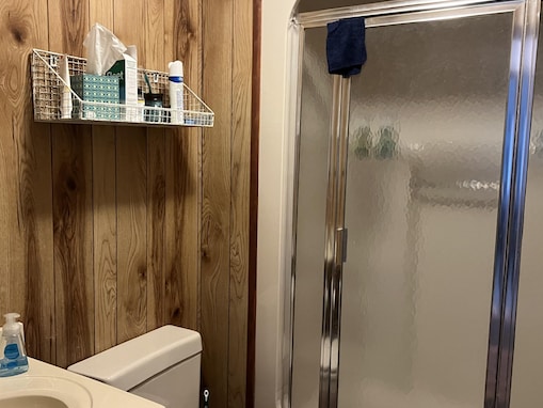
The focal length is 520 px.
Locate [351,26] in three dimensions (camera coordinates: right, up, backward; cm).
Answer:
(29, 64, -190)

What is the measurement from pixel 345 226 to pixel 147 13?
42.4 inches

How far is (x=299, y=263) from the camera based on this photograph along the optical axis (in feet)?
6.78

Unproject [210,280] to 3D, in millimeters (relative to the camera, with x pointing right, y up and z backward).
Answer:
(-249, -311, -2127)

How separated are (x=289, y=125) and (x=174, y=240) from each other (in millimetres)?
623

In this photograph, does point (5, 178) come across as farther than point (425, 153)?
No

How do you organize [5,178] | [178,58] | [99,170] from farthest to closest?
[178,58], [99,170], [5,178]

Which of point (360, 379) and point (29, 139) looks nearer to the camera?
point (29, 139)

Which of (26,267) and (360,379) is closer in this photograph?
(26,267)

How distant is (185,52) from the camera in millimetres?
1973

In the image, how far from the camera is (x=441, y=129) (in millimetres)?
2046

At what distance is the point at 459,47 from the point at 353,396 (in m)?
1.42

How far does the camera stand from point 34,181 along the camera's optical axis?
1.45 metres

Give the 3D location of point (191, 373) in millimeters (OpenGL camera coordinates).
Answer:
(-285, -602, -1854)

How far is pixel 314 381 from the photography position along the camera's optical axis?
84.0 inches

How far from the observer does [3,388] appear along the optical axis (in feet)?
4.18

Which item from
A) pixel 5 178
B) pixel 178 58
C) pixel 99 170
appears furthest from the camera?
pixel 178 58

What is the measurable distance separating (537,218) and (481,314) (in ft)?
1.42

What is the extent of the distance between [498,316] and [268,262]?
0.82 m

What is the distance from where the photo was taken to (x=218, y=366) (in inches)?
84.9

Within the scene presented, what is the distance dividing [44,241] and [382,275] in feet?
4.26

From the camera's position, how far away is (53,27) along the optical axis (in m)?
1.47

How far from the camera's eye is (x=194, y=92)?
6.70ft
